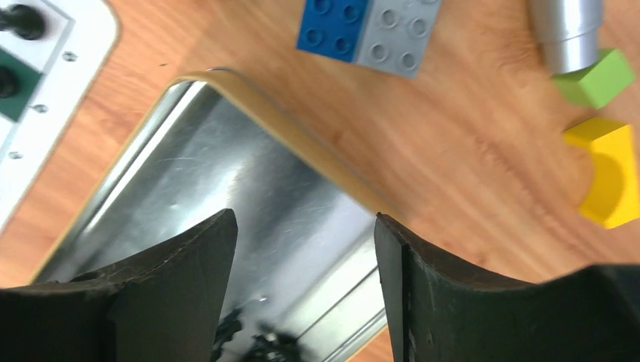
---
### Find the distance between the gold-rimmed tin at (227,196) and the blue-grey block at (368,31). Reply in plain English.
Around 13.8 centimeters, point to point.

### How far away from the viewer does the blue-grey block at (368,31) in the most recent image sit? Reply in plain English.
Around 15.8 centimeters.

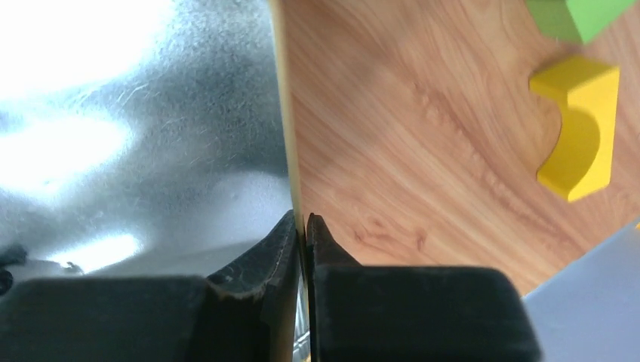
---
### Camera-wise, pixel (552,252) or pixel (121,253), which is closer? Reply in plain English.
The nearer one is pixel (121,253).

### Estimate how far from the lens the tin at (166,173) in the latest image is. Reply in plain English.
Roughly 15.7 centimeters from the viewpoint.

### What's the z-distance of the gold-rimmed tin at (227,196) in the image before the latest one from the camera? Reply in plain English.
It's 22.4 centimeters away.

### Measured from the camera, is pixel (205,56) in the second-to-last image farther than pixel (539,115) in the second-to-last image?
no

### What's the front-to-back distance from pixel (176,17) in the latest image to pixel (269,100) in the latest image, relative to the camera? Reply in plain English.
by 2.4 centimeters

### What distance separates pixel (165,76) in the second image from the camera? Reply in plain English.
Roughly 13.4 centimeters from the viewpoint.

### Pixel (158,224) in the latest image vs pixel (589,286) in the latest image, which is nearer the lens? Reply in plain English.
Pixel (158,224) in the latest image is in front.

